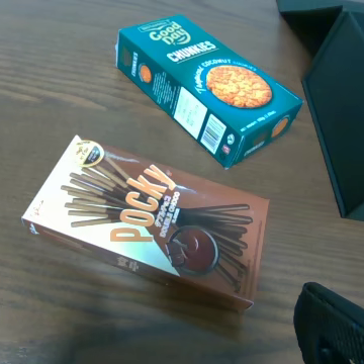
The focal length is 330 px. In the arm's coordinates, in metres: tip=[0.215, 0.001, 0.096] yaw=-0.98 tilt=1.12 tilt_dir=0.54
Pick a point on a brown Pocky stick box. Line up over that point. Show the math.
Brown Pocky stick box: at (151, 233)
Going straight down, the gripper lands at: (119, 362)
Offset right in the image ≈ 0.015 m
Offset up in the image ≈ 0.068 m
Image right, in the arm's axes = (cos(yaw), sin(yaw)) = (cos(-0.98), sin(-0.98)) = (0.557, -0.830)
Image up, in the arm's axes = (-sin(yaw), cos(yaw)) = (0.830, 0.557)
Move = offset right · image right + offset up · image up = 0.015 · (0.557, -0.830) + 0.068 · (0.830, 0.557) = (0.065, 0.025) m
Target = tip + move = (0.215, 0.001) + (0.065, 0.025) = (0.280, 0.026) m
Distance to move = √(0.065² + 0.025²) = 0.070 m
Already lined up (within 0.02 m)? 0.070 ≥ 0.02, so no
